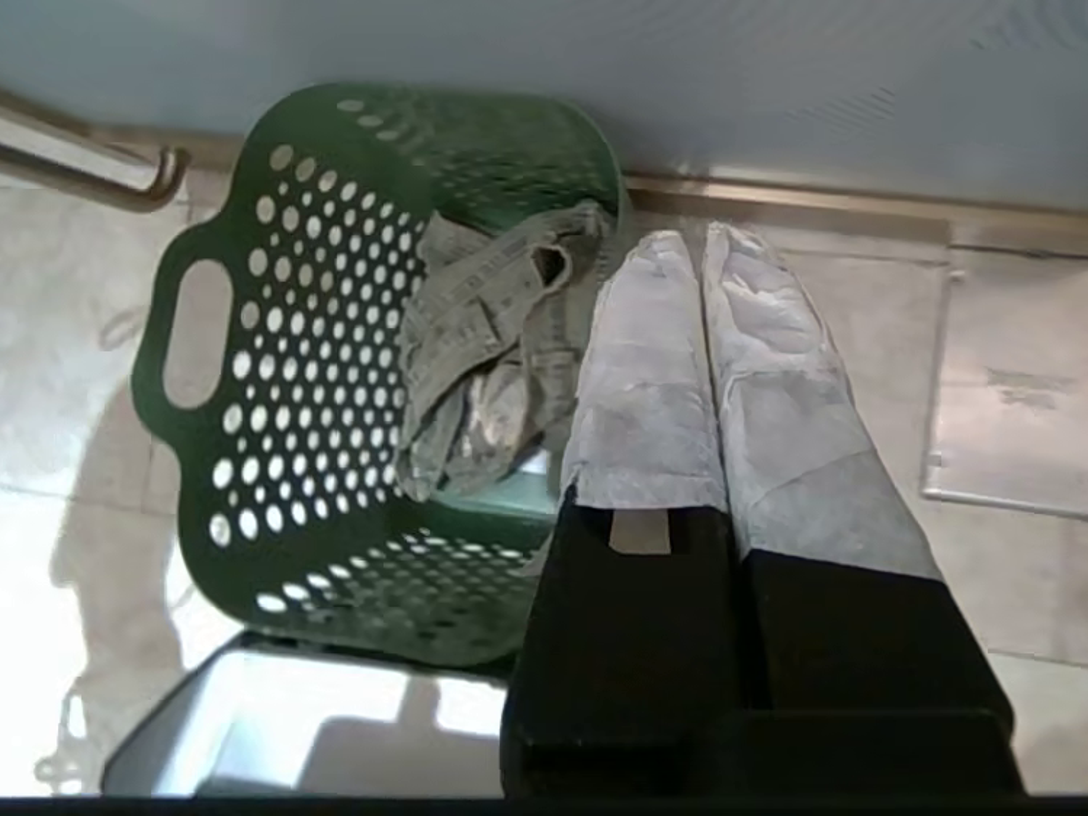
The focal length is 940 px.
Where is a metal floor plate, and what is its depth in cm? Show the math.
Position in the image: (1032, 334)
Endpoints: (1015, 507), (1045, 259)
Size in pixels = sqrt((1045 - 1015)^2 + (507 - 259)^2) = 250 px
Physical size: about 22.1 cm
Distance = focal length * physical size / size in pixels = 940 * 22.1 / 250 = 83.1 cm
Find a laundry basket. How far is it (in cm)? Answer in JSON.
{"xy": [334, 564], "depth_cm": 75.3}
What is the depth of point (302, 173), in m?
0.732
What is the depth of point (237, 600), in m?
0.639
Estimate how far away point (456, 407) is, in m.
0.881
